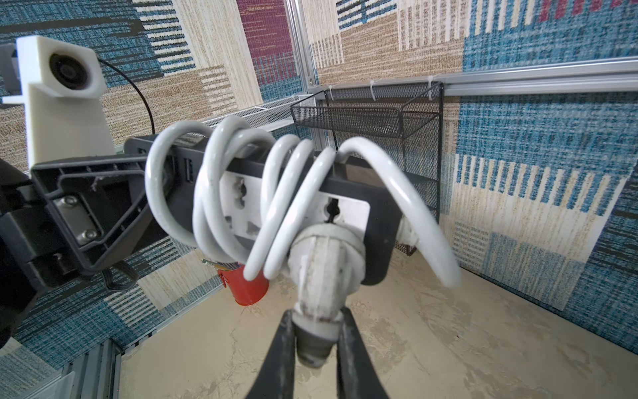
The estimated depth of the surface at (x=339, y=249) from the camera is 3.3 in.
Taking depth into account, the surface at (x=339, y=249) and the surface at (x=534, y=209) are 19.1 in apart.
The surface at (x=384, y=310) appears at a camera distance of 18.9 in.
Relative to the camera, the surface at (x=207, y=37) sits at a depth of 20.5 in.
When the surface at (x=568, y=95) and the surface at (x=505, y=353) are compared by camera distance, the farther is the surface at (x=505, y=353).
Judging by eye, the surface at (x=534, y=209) is 15.5 in from the camera.
The image puts the surface at (x=440, y=318) at a depth of 17.5 in.
